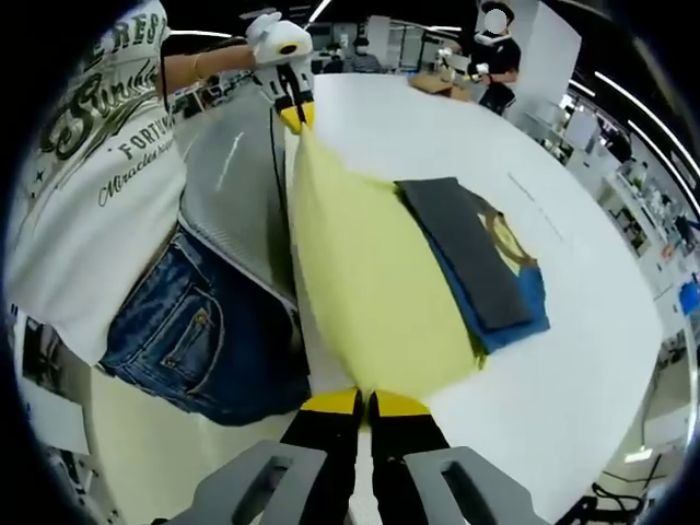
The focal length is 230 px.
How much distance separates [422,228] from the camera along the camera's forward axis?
0.339 metres

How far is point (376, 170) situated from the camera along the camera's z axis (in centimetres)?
43.3

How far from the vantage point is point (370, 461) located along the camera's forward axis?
0.186 m

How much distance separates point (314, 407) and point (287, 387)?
0.864 feet

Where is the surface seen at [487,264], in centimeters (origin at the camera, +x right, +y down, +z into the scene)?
(18.7, -2.4, 31.1)

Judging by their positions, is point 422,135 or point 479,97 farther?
point 479,97

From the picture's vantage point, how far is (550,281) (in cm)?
31.2

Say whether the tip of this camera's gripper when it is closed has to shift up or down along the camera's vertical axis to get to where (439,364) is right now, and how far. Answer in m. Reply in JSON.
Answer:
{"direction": "down", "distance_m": 0.037}

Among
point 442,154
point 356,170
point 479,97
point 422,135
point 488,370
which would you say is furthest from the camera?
point 479,97

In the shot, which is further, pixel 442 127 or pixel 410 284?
pixel 442 127

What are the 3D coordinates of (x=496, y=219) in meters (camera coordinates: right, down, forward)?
(0.252, -0.114, 0.374)

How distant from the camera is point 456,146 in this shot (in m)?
0.540

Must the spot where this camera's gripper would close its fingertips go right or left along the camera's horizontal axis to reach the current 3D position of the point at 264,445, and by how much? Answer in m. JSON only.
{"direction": "left", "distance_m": 0.041}

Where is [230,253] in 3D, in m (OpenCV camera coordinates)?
(-0.125, -0.026, 0.194)

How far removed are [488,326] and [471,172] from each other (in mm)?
392

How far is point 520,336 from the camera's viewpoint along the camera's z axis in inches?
9.95

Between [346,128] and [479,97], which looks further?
[479,97]

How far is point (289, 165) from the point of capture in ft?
1.435

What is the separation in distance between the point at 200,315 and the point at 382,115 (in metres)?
0.772

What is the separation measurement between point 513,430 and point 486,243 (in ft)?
0.922

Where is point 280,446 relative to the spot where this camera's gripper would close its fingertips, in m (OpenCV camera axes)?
(-0.036, -0.004, -0.073)

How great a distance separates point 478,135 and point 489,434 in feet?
2.821

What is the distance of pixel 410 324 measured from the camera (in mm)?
247

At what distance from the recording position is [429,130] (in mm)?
583

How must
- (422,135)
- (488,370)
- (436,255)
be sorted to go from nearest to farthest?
(488,370), (436,255), (422,135)

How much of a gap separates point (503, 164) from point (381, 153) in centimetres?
37.3

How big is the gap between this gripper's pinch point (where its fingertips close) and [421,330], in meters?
0.130
